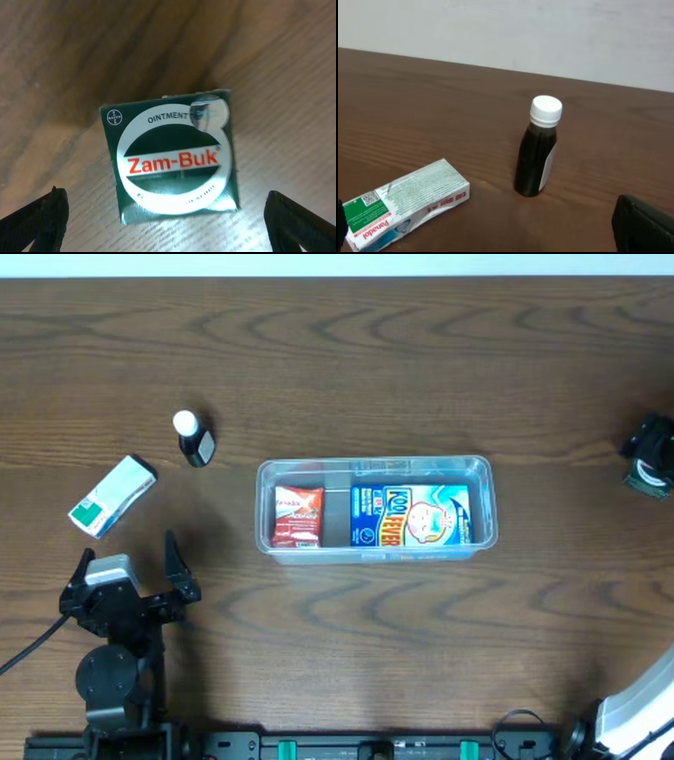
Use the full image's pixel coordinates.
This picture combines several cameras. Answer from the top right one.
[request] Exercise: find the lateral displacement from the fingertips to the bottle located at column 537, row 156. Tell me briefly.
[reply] That's 6.6 centimetres right.
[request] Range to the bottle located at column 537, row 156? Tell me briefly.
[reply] Roughly 29.0 centimetres.
